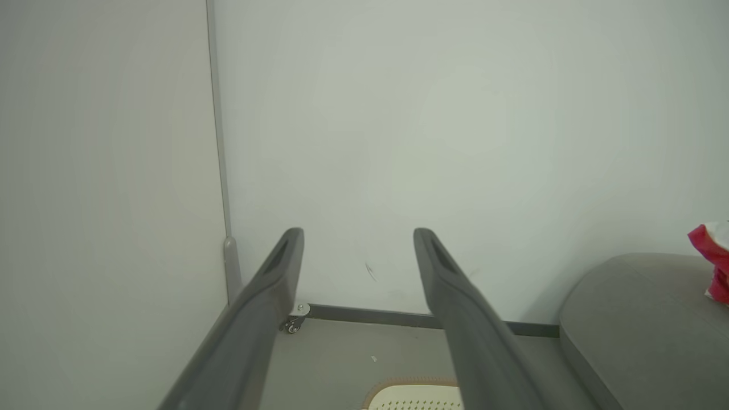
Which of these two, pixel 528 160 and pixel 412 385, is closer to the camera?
pixel 412 385

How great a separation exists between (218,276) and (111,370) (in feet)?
0.897

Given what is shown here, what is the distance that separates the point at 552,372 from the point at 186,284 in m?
0.839

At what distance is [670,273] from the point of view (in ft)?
1.631

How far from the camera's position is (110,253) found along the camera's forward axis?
1.068 ft

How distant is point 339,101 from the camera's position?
540 mm

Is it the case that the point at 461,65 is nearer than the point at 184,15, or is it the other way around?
the point at 184,15

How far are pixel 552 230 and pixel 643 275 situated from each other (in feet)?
0.586

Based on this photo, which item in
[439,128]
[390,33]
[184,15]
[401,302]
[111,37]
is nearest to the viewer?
[111,37]

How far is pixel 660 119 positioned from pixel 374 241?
645 millimetres

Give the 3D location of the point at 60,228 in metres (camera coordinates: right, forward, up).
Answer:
(-0.304, 0.262, -0.029)

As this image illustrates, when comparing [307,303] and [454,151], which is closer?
[454,151]

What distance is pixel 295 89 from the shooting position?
1.746 ft

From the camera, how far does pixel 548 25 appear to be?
18.97 inches

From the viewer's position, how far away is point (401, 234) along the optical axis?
25.71 inches

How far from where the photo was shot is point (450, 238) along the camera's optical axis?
65.4 cm

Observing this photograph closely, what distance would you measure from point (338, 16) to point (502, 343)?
0.555 metres

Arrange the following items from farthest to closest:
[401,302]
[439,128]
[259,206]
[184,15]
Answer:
[401,302], [259,206], [439,128], [184,15]

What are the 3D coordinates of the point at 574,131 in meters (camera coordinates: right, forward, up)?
(0.423, 0.552, 0.138)

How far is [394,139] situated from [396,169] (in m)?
0.064

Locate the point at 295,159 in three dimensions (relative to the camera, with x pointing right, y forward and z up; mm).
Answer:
(-145, 585, 83)

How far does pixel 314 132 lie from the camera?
0.564 meters

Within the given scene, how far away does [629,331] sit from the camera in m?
0.502
